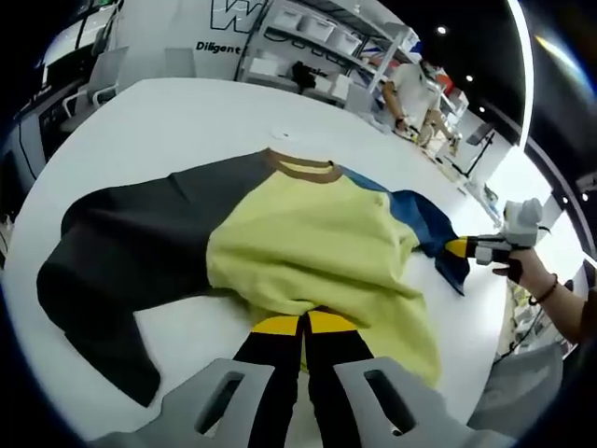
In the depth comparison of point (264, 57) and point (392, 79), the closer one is point (392, 79).
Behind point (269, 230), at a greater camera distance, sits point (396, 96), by 39 inches.
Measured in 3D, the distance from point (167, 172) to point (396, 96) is 62 inches.
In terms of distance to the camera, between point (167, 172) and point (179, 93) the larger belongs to point (179, 93).
